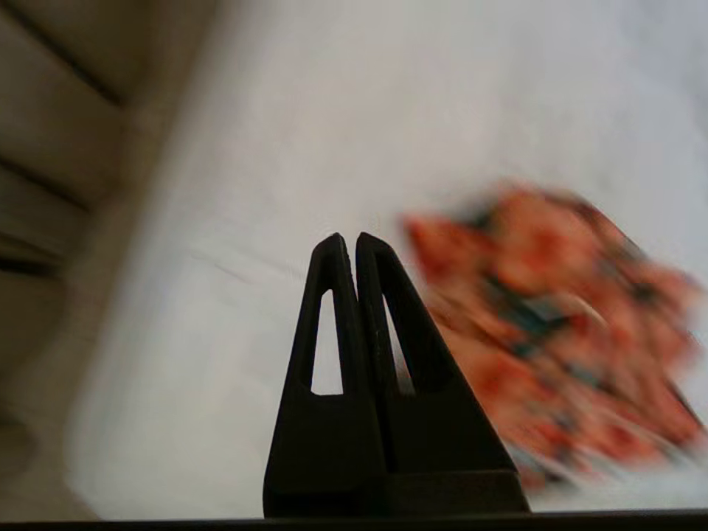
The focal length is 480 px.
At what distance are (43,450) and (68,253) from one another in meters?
0.51

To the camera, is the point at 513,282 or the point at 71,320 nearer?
the point at 513,282

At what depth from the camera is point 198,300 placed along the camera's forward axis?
0.55 metres

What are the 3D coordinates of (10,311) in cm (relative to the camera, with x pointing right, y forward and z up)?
(-81.2, 106.6, -10.9)

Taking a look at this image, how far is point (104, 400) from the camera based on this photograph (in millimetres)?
541

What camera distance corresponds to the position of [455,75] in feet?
1.96

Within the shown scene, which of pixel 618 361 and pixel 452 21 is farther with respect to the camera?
pixel 452 21

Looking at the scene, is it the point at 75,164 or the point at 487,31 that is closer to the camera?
the point at 487,31

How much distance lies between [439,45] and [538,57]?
11.9cm

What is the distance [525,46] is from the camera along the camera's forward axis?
0.60m

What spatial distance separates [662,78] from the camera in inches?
23.81

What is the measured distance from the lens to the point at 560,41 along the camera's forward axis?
60.8 cm

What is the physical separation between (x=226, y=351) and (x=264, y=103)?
11.88 inches

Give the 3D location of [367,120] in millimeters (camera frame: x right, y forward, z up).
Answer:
(16, 585, 174)

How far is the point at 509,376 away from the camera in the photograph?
19.19 inches

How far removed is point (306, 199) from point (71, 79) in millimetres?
759

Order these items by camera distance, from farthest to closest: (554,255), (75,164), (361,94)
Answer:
(75,164), (361,94), (554,255)

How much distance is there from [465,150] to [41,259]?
1.06 m

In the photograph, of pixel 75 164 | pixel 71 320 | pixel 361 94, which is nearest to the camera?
pixel 361 94

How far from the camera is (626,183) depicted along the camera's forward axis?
58.4 centimetres

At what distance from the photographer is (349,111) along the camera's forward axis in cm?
58.6

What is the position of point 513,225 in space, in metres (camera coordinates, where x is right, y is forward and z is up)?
(0.158, 0.496, 0.040)

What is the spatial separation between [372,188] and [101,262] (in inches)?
39.65
